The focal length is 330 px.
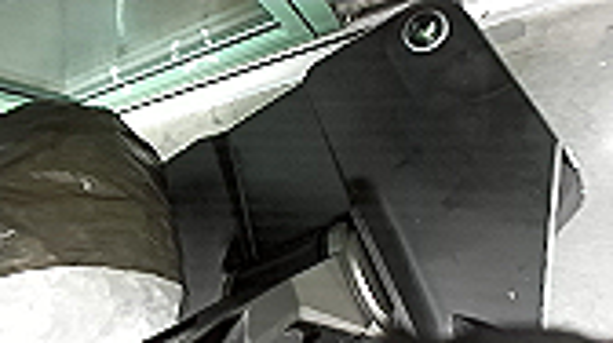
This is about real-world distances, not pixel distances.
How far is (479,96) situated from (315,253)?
260mm

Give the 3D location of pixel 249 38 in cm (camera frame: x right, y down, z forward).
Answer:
(-12.9, -31.1, 76.6)

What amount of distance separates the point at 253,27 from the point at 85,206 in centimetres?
57.6

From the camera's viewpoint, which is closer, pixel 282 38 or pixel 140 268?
pixel 140 268

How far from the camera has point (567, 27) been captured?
1.828 ft

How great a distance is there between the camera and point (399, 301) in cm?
36.1

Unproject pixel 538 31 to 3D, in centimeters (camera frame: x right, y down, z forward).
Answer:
(40.4, -24.5, 57.0)

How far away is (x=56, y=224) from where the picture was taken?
0.942 ft

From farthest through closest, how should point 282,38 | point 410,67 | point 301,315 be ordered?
point 282,38 → point 410,67 → point 301,315

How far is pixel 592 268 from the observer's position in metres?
0.54

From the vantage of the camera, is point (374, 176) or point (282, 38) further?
point (282, 38)

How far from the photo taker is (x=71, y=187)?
31.5 centimetres

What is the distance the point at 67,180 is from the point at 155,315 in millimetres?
157

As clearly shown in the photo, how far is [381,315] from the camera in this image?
0.34 meters

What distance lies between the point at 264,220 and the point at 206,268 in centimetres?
13.2

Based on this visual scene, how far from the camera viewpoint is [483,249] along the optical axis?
357 millimetres

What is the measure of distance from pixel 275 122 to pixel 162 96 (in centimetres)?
64.9

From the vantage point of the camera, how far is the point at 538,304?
0.33 m

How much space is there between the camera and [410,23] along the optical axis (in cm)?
41.6

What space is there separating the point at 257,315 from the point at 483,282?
0.25 meters

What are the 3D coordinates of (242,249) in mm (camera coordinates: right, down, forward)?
(-99, 123, 517)

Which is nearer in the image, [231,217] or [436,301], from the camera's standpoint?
[436,301]

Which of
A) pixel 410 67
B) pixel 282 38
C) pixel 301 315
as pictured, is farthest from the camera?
pixel 282 38
